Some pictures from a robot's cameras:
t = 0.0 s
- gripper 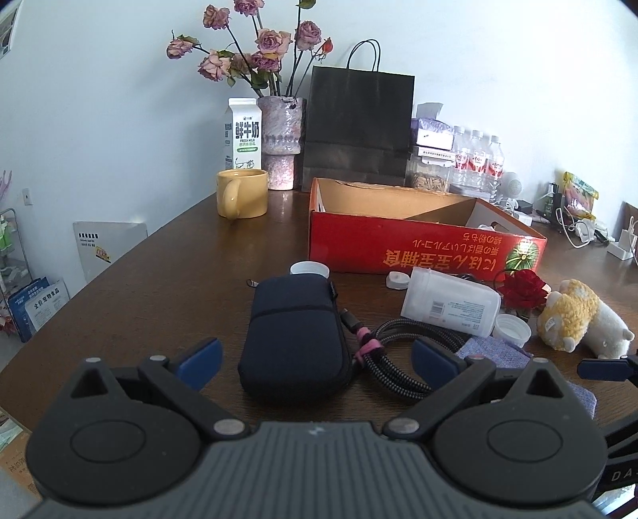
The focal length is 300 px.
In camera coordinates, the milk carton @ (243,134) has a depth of 62 centimeters.
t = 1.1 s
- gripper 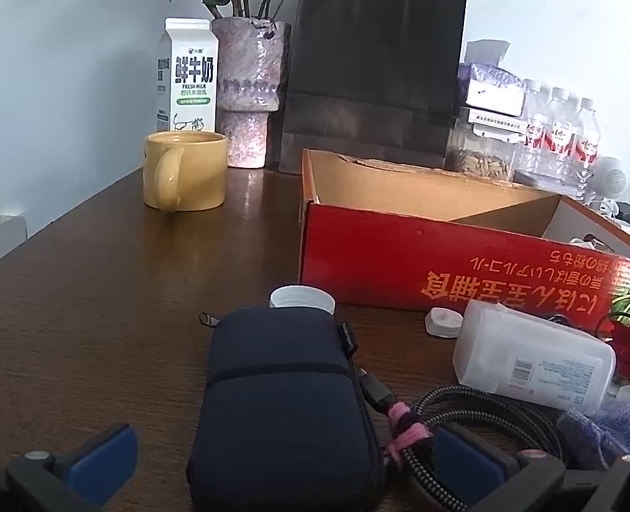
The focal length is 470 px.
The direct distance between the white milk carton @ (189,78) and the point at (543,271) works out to 53 centimeters.
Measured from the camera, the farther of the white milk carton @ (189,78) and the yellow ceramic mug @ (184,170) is the white milk carton.
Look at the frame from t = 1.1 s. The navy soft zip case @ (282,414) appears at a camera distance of 17 centimeters.
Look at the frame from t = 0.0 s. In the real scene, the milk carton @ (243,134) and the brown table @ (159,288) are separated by 46 centimeters, point to point.
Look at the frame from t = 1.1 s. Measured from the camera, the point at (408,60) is 65 centimeters away.
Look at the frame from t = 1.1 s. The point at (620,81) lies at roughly 73 centimeters from the camera.
